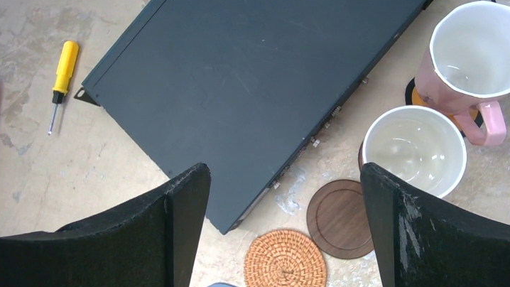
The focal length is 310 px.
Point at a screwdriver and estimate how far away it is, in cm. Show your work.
Position in the image: (70, 46)
Edge pixels: (48, 134), (72, 41)
Size in pixels = √((72 − 48)² + (134 − 41)²) = 96 px
True size ≈ 14.7 cm
Depth = focal length × true size / size in pixels = 310 × 14.7 / 96 = 47.5 cm
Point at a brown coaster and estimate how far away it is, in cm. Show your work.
Position in the image: (338, 221)
Edge pixels: (329, 182), (345, 259)
Size in pixels = √((345 − 329)² + (259 − 182)²) = 79 px
True size ≈ 8.8 cm
Depth = focal length × true size / size in pixels = 310 × 8.8 / 79 = 34.5 cm
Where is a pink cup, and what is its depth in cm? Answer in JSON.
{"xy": [480, 60], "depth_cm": 29.3}
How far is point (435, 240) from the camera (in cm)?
7.6
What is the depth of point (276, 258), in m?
0.365
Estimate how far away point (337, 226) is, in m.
0.355
